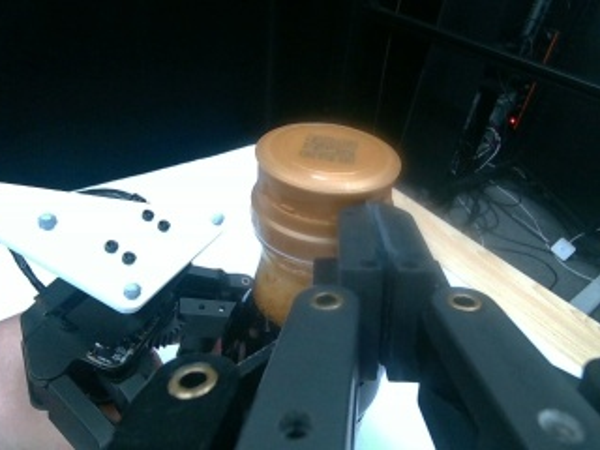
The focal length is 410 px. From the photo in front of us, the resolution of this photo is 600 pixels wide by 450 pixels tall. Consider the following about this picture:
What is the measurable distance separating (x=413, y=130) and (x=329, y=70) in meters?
0.365

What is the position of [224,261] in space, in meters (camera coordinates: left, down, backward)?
(0.074, 0.036, -0.408)

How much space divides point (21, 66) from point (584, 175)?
180.2cm

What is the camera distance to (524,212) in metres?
1.766

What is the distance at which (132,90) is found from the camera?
0.943m

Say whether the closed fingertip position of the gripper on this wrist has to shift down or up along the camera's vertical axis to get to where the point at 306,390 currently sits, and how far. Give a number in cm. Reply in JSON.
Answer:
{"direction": "down", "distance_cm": 1.8}

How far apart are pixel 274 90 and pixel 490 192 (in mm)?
1213

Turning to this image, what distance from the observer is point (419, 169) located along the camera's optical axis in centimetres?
155.7

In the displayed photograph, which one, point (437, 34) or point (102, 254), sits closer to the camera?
point (102, 254)

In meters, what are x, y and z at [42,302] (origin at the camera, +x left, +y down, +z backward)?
(0.101, 0.031, -0.168)

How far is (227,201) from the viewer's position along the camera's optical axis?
19.26 inches

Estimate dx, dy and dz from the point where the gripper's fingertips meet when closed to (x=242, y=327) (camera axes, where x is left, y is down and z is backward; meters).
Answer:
(0.041, 0.037, -0.055)

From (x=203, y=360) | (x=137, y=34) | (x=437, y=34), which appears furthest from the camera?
(x=437, y=34)

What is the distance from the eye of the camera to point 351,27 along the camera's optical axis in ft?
4.190

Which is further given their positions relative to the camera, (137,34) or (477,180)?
(477,180)

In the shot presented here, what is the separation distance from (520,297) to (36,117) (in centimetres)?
91.9

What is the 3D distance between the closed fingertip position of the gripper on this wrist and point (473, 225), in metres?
1.697

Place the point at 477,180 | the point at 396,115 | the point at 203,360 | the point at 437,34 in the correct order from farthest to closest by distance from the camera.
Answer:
1. the point at 477,180
2. the point at 396,115
3. the point at 437,34
4. the point at 203,360

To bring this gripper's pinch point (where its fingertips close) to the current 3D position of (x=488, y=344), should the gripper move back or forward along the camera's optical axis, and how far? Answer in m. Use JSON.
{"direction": "back", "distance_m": 0.052}

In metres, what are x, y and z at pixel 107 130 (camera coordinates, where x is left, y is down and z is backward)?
(0.432, -0.215, -0.952)

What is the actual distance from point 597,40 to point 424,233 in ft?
5.292

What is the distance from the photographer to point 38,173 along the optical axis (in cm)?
89.9

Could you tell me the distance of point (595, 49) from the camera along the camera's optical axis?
1.508 meters

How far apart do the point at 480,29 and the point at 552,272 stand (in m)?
0.927

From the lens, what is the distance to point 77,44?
82.3 cm

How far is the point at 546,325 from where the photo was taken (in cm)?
39.6

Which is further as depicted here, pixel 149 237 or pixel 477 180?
pixel 477 180
